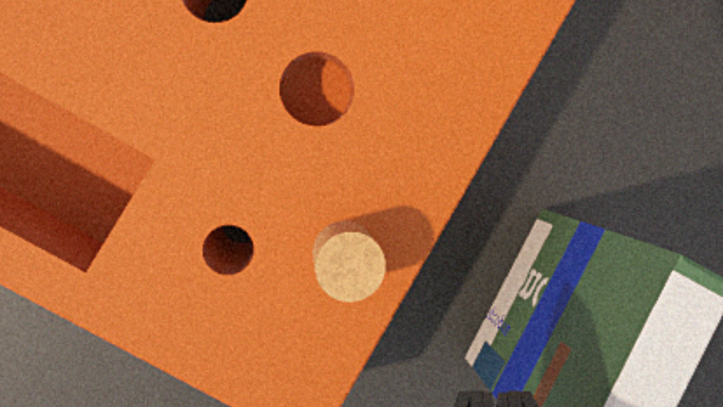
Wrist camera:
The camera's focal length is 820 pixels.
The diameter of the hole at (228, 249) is 9 millimeters.
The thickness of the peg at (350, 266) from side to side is 12 millimeters.
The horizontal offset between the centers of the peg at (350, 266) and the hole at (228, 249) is 22 millimeters.
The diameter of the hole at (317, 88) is 14 millimeters.
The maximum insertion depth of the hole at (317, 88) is 13 millimeters.
